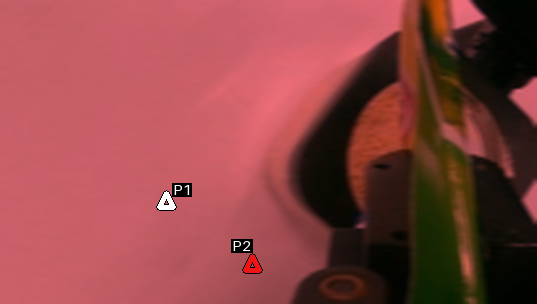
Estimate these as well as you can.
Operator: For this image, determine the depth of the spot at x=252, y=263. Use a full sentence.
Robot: The distance from the camera to the spot at x=252, y=263 is 0.26 m.
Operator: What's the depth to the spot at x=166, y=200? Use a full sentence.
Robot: The spot at x=166, y=200 lies at roughly 0.25 m from the camera.
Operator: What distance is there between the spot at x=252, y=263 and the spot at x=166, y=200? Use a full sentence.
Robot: The estimated distance from the spot at x=166, y=200 to the spot at x=252, y=263 is 0.05 m.
